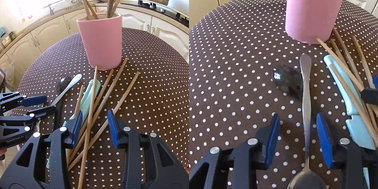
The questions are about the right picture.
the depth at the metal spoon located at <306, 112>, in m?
0.134 m or so.
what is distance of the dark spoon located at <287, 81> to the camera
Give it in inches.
The camera is 5.7 in from the dark spoon located at <287, 81>.
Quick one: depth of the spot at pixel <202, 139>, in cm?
It's 11.7 cm away.
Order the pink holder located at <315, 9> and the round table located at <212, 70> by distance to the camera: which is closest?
The closer one is the pink holder.
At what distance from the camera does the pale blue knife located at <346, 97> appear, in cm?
Its depth is about 13.7 cm.
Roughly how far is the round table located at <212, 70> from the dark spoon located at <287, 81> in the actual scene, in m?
Estimated: 0.107 m.
